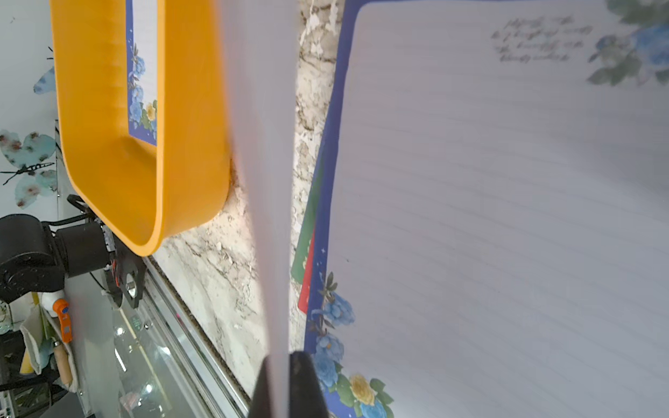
What distance separates point (63,126) from the camera?
about 13.6 inches
how far is point (380,206) from point (63,126) in real life
about 14.1 inches
Distance to point (196,89) exceeds distance to point (502,186) by how much?
about 2.2 inches
Estimate the camera's range to point (555,52).
about 5.7 inches
At what distance from the camera does point (380,206) appear?
about 8.0 inches
point (331,160) or point (622,150) nearer to camera
point (622,150)
